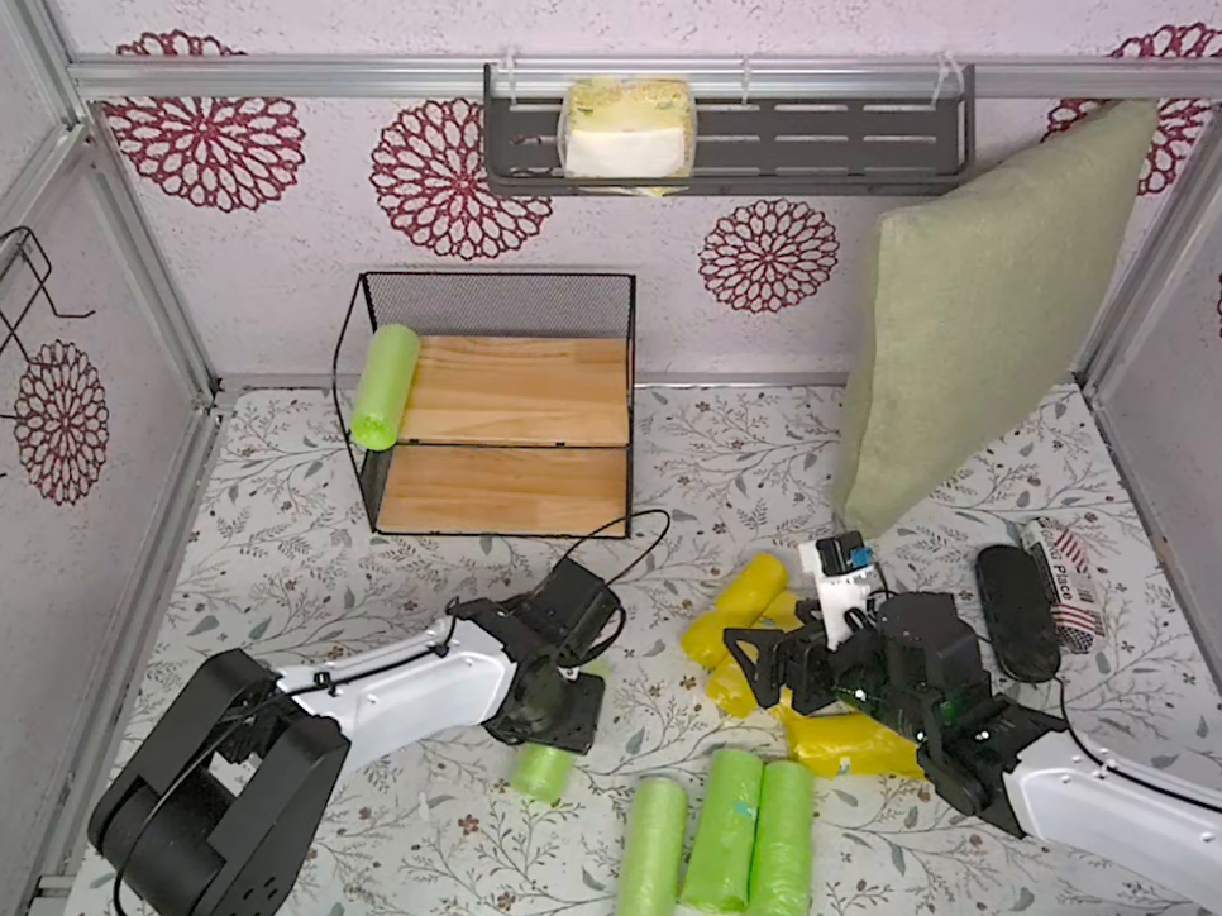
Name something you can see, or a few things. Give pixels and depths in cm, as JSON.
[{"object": "white yellow sponge block", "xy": [617, 133], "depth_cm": 92.4}, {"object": "green cushion pillow", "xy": [987, 284], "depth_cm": 85.9}, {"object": "black oval object", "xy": [1025, 573], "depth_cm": 103.3}]
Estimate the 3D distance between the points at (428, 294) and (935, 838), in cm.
82.9
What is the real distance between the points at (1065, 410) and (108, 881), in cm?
118.7
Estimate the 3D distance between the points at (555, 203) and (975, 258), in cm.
47.3
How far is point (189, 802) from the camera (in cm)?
48.3
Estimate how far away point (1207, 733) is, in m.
0.933
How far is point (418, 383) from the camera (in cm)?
101.0
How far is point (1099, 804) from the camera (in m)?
0.562
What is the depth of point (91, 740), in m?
0.960
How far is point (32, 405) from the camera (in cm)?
92.1
